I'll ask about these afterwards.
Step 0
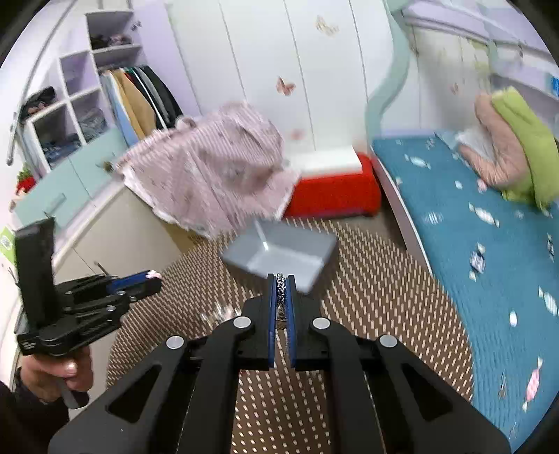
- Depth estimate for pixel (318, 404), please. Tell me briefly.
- Somewhere near 17.9 cm.
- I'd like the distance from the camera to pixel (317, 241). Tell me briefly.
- About 28.1 cm from the camera.
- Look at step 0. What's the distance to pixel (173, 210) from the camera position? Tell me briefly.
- Looks like 94.1 cm.
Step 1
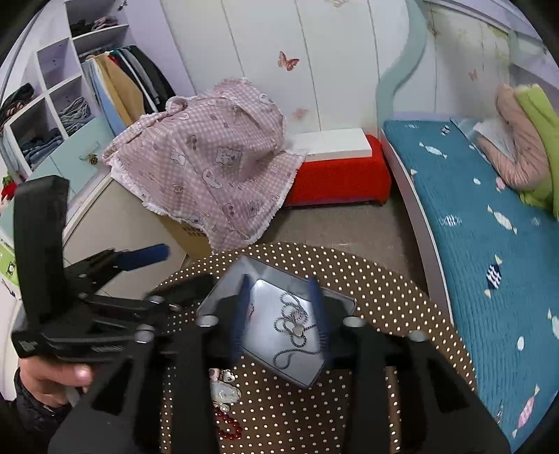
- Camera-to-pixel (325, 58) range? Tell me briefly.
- Looks like 91.9 cm.
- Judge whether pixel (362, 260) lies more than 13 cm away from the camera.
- Yes
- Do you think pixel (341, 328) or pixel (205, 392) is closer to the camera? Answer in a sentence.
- That would be pixel (205, 392).
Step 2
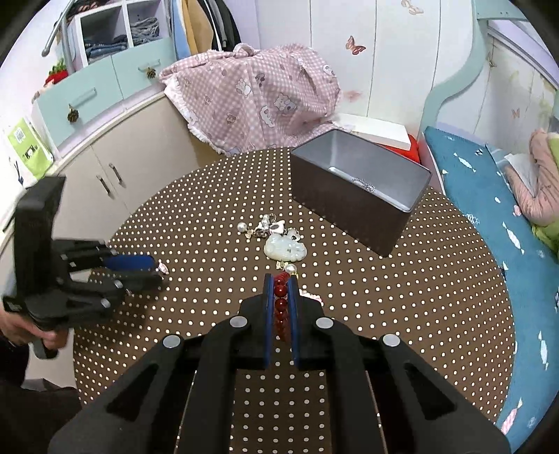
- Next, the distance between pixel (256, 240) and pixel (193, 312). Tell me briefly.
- Around 10.4 cm, point to point.
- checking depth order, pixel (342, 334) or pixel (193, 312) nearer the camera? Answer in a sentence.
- Pixel (342, 334) sits closer.
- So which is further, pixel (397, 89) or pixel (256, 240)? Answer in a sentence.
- Pixel (397, 89) is farther.
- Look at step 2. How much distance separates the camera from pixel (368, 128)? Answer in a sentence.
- I'd say 111.1 cm.
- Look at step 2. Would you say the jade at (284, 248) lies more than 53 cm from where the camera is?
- No
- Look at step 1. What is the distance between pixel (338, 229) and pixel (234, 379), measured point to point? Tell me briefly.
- About 110.1 cm, straight-line.
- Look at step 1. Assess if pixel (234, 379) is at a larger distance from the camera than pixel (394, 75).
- No
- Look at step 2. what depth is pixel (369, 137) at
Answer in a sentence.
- The camera is 106.6 cm from pixel (369, 137).
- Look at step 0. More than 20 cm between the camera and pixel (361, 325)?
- Yes
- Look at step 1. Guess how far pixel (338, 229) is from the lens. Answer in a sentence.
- I'd estimate 122.2 cm.
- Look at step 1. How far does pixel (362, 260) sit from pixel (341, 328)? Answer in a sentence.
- It's about 21.8 cm.
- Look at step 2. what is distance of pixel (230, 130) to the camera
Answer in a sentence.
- That's 82.9 cm.
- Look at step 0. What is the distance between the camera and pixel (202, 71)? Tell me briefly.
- Somewhere near 110.8 cm.
